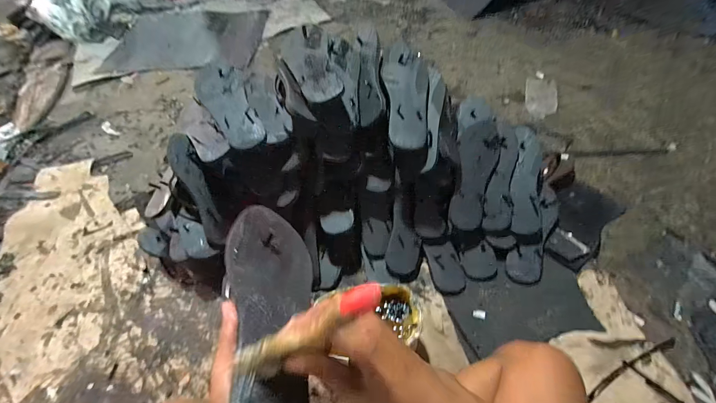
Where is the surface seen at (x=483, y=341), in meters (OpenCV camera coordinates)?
(0.252, 0.283, 0.622)

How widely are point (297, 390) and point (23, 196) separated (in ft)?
3.84

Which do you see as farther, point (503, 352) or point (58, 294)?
point (58, 294)

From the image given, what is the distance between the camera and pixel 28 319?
713mm

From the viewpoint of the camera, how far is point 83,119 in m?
1.19

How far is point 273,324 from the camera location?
32.7 centimetres

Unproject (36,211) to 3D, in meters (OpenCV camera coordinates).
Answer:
(-0.937, 0.028, 0.900)

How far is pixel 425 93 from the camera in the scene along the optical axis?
0.65m

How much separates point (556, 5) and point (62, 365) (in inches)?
82.66

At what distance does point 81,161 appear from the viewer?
1029 millimetres

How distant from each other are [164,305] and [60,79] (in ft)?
4.18

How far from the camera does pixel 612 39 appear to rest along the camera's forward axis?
4.216ft

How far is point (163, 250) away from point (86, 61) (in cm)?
123.3

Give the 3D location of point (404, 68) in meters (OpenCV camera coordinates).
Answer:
(0.098, -0.280, 0.652)

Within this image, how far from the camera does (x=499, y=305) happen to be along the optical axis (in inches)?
25.80

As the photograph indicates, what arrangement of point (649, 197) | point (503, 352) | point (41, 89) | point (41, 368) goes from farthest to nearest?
point (41, 89)
point (649, 197)
point (41, 368)
point (503, 352)

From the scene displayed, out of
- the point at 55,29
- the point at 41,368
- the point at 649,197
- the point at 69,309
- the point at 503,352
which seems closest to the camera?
the point at 503,352

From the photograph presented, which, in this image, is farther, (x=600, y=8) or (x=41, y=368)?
(x=600, y=8)

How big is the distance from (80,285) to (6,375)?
198mm

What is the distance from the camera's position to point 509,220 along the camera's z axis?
0.69 meters

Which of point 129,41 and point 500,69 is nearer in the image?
point 500,69

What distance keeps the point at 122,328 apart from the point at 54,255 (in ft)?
1.08

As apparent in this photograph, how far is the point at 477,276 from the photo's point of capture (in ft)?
2.25
